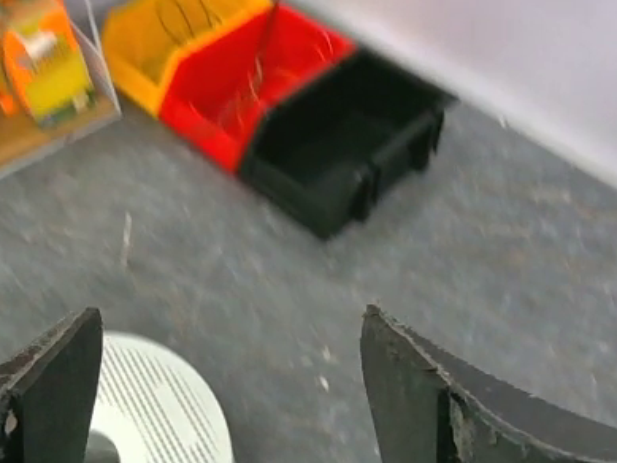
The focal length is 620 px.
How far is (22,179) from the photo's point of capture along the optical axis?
62.3cm

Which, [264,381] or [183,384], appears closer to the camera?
[183,384]

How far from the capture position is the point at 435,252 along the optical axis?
575 millimetres

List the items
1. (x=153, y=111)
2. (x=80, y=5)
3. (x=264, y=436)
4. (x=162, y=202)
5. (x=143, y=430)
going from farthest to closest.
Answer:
(x=80, y=5) → (x=153, y=111) → (x=162, y=202) → (x=264, y=436) → (x=143, y=430)

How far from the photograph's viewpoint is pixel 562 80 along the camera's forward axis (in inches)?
25.65

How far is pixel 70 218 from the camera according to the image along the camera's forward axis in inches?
23.31

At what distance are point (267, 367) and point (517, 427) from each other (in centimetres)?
43.0

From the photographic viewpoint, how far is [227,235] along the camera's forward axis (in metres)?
0.582

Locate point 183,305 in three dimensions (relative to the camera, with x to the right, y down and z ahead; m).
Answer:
(-0.110, 0.065, 0.534)

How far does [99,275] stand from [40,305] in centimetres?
5.8

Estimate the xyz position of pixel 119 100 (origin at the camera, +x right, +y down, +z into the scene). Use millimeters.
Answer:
(-218, -151, 700)

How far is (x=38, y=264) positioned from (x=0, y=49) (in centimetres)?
21.3

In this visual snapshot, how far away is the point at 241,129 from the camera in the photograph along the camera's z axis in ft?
2.200

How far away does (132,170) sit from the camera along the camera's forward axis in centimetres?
63.3

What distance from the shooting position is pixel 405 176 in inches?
24.87

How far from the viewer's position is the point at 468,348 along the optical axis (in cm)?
51.6

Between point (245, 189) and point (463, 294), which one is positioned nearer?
point (463, 294)

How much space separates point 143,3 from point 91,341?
2.125ft

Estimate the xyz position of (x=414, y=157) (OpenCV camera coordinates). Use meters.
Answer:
(0.100, -0.070, 0.613)

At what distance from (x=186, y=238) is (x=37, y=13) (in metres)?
0.266

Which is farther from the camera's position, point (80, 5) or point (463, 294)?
point (80, 5)

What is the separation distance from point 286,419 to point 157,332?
0.133m

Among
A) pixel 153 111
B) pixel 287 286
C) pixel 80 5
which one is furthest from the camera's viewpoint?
pixel 80 5
